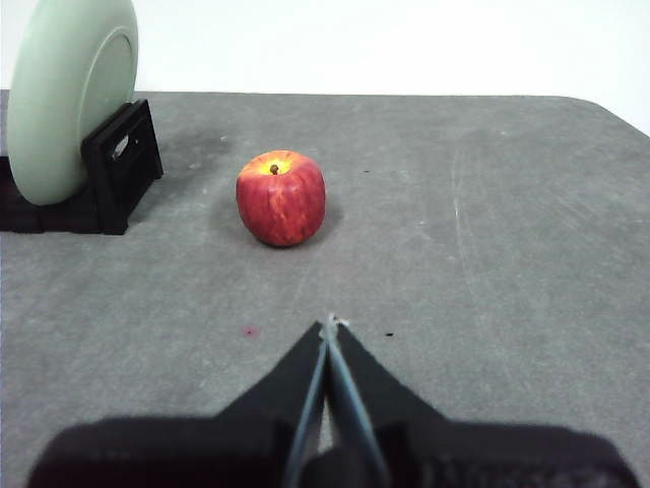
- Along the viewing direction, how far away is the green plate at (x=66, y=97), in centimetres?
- roughly 31.0 cm
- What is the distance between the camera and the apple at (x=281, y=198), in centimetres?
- roughly 33.4 cm
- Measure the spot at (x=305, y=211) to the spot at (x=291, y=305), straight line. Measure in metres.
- roughly 0.074 m
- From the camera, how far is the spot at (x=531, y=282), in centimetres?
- roughly 33.7 cm
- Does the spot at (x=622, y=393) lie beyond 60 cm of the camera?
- no
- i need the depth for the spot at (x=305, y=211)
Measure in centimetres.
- roughly 34.6 cm
